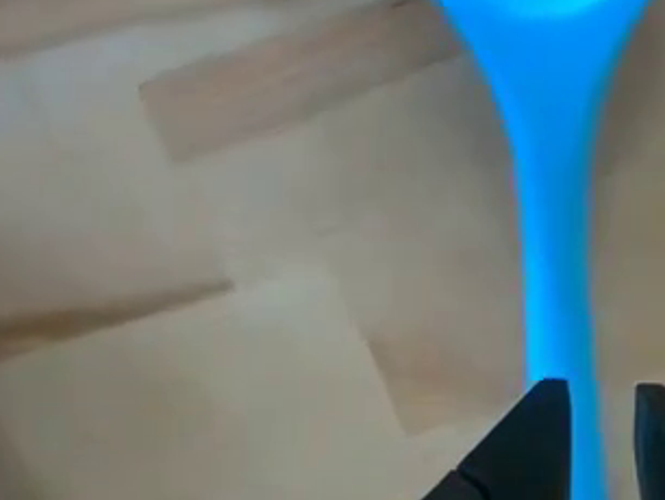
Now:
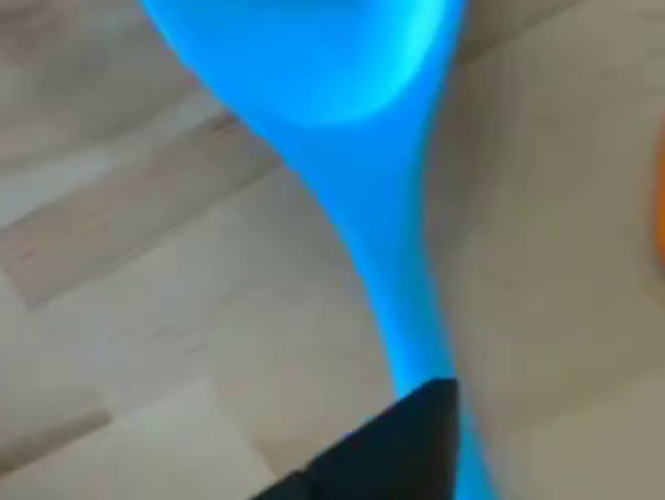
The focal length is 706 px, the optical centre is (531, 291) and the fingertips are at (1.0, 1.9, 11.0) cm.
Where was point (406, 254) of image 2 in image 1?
[568, 166]
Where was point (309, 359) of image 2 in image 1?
[439, 263]
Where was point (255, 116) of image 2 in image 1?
out of view
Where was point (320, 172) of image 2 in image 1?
[503, 64]
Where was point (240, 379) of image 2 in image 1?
[365, 270]
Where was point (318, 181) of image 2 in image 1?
[498, 73]
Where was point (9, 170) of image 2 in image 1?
[177, 18]
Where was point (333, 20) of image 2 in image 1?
out of view
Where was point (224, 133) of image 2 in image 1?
[402, 13]
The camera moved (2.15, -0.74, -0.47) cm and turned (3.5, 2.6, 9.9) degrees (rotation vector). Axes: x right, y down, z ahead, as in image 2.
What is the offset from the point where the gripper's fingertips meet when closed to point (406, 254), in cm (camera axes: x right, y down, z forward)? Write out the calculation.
Match in image 1: (568, 166)
Lens distortion: small
Corrected for the turn = (568, 166) rotated by (-3.5, -2.6, -9.9) degrees = (518, 208)
Disparity in x = 518 - 406 = 112 px
Pixels from centre = 518 - 531 = -13 px
Depth = (focal length * move right - pixels from centre * move ahead) / disparity = (706 * 2.15 - (-13) * (-0.47)) / 112 = (1517.9 - 6.11) / 112 = 1511.79 / 112 = 13.5 cm
Right of the camera = (x - centre x) * depth / focal length = (406 - 531) * 13.5 / 706 = -2.4 cm
Down from the camera = (y - centre y) * depth / focal length = (254 - 291) * 13.5 / 706 = -0.7 cm
Offset = (right, down, depth) - fingertips = (-2.4, -0.7, 13.5) - (1.0, 1.9, 11.0) = (-3.4, -2.6, 2.5) cm
Would closing now pinch that exact spot? no
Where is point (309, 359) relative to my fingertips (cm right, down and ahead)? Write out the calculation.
Match in image 1: (439, 263)
Lens distortion: small
Corrected for the turn = (439, 263) rotated by (-3.5, -2.6, -9.9) degrees = (407, 325)
Disparity in x = 407 - 309 = 98 px
Pixels from centre = 407 - 531 = -124 px
Depth = (focal length * move right - pixels from centre * move ahead) / disparity = (706 * 2.15 - (-124) * (-0.47)) / 98 = (1517.9 - 58.28) / 98 = 1459.62 / 98 = 14.9 cm
Right of the camera = (x - centre x) * depth / focal length = (309 - 531) * 14.9 / 706 = -4.7 cm
Down from the camera = (y - centre y) * depth / focal length = (359 - 291) * 14.9 / 706 = 1.4 cm
Offset = (right, down, depth) - fingertips = (-4.7, 1.4, 14.9) - (1.0, 1.9, 11.0) = (-5.7, -0.5, 3.9) cm
Would closing now pinch that exact spot? no
